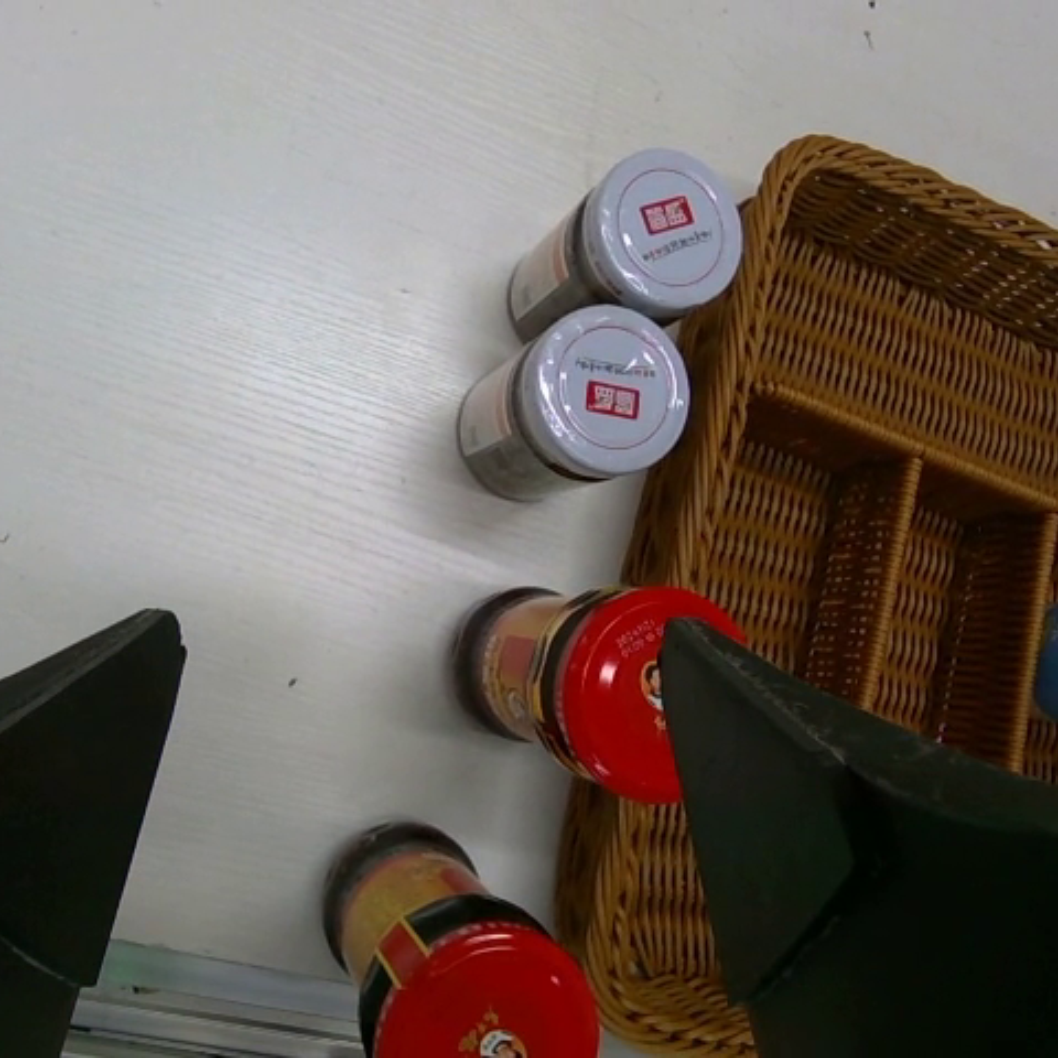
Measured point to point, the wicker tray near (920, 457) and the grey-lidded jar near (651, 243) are 17.0 centimetres apart.
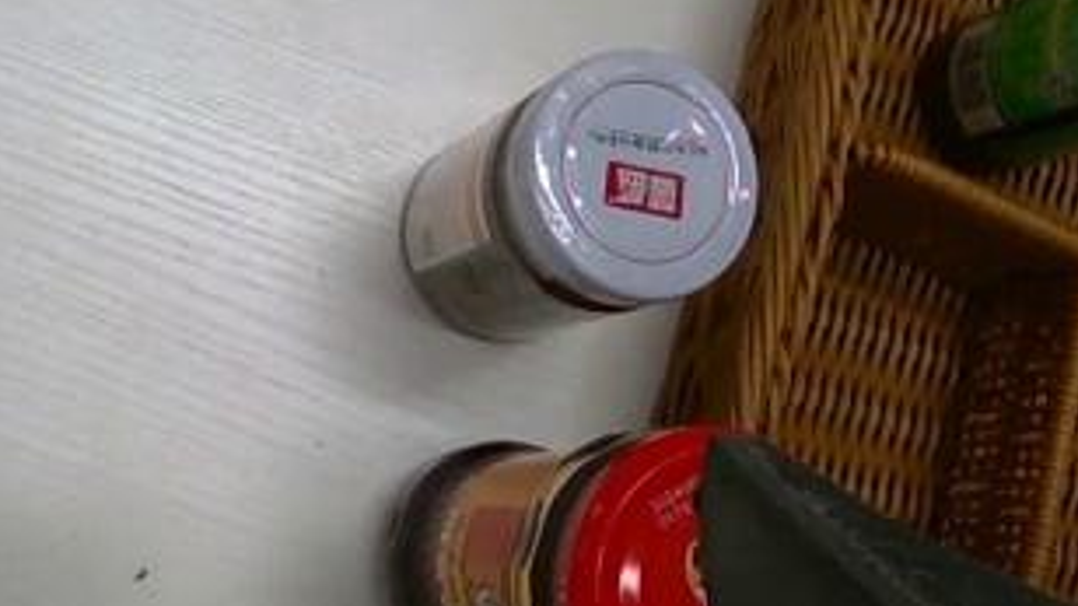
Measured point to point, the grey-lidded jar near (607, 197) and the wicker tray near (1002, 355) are 18.7 centimetres apart.
